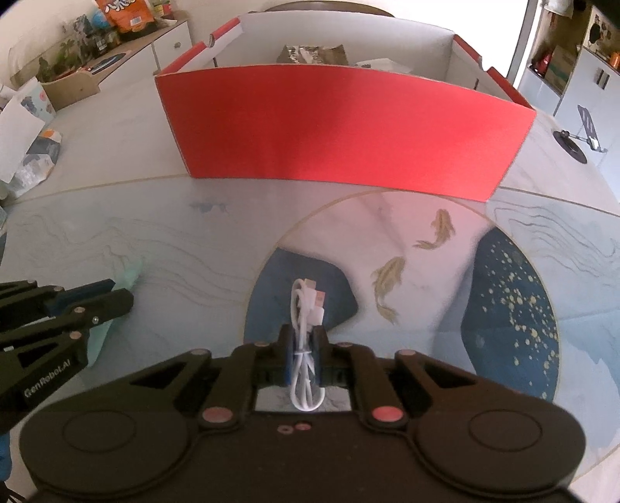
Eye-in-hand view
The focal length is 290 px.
I'd like to know how much farther the spot at x=416, y=249 is than the spot at x=280, y=362 from where the camera is. Measure in mm. Format: JSON
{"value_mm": 112}
Which sits in front relative to the camera, the spot at x=519, y=326 or the spot at x=75, y=205? Format: JSON
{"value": "spot at x=519, y=326"}
Estimate the distance between the camera and the spot at x=216, y=181. Measure in mm. Format: JSON
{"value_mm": 242}
What's the camera depth reading for the spot at x=414, y=160, in mm? Format: JSON
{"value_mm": 200}
